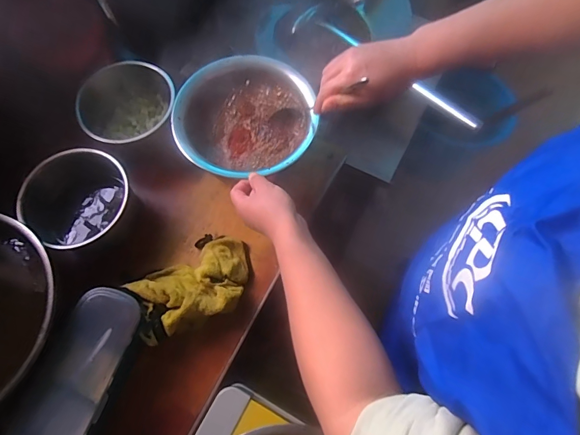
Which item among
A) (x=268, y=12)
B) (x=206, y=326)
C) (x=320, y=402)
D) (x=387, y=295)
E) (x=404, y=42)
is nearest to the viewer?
(x=320, y=402)

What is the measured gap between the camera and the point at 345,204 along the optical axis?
1.196m

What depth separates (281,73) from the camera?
0.609m

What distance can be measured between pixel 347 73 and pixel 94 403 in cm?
49.0

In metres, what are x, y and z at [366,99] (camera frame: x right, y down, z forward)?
(0.088, -0.137, 0.438)

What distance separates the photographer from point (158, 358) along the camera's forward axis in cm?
53.0

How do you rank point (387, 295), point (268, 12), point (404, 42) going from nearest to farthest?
point (404, 42) < point (268, 12) < point (387, 295)

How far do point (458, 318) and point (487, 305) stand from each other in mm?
25

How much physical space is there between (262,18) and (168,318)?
30.39 inches

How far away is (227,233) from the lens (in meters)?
0.601

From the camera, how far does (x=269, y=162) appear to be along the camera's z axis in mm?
574

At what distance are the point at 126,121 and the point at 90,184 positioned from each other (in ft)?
0.424

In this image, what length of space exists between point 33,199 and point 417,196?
1.055 metres

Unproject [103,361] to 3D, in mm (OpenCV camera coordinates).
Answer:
(-236, 183, 483)

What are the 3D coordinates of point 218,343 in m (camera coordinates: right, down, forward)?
(-0.104, 0.181, 0.550)

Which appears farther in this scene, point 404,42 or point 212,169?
point 212,169

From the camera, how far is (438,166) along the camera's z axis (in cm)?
124.0

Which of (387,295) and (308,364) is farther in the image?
(387,295)

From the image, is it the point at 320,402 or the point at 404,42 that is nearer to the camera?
the point at 320,402

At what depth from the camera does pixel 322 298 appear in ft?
1.216

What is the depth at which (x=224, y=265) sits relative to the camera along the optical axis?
1.827 ft

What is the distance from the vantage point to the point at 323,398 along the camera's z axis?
0.317 m

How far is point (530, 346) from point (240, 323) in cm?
42.0
